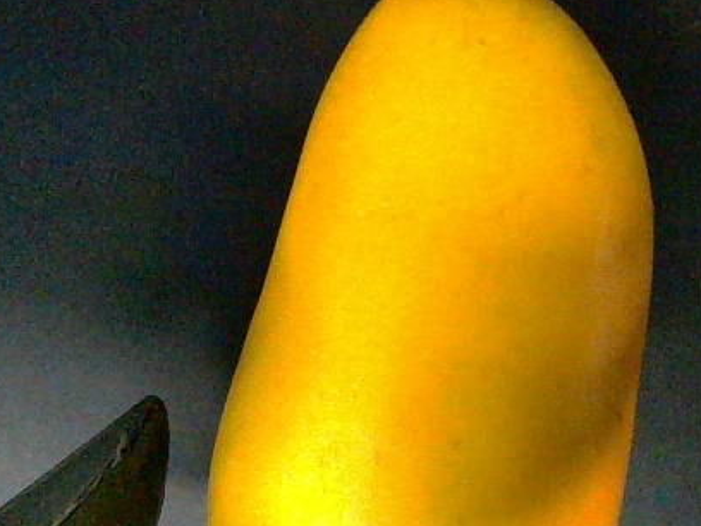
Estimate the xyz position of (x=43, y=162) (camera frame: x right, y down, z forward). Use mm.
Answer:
(-53, -17, 122)

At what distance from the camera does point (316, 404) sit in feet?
0.262

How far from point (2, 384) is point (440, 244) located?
8.5 centimetres

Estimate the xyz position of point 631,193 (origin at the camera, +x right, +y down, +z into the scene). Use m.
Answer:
(0.036, -0.009, 0.086)

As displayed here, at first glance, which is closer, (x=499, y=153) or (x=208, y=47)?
(x=499, y=153)

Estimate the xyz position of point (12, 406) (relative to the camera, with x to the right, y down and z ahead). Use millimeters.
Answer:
(-58, 25, 121)

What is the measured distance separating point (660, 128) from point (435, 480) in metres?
0.092

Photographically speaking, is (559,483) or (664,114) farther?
(664,114)

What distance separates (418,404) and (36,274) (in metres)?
0.078

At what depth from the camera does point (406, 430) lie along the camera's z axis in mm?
76

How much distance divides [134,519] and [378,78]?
0.208 feet

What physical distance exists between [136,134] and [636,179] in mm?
84

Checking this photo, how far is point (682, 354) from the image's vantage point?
13.2 cm

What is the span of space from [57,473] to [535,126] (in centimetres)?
7.0

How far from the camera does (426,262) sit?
0.079 metres

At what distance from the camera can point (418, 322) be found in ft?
0.256

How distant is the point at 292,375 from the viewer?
8.3 cm

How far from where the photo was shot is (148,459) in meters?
0.089

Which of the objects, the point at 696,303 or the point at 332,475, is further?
the point at 696,303

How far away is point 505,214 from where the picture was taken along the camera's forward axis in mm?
79

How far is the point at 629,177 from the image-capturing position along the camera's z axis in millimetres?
86
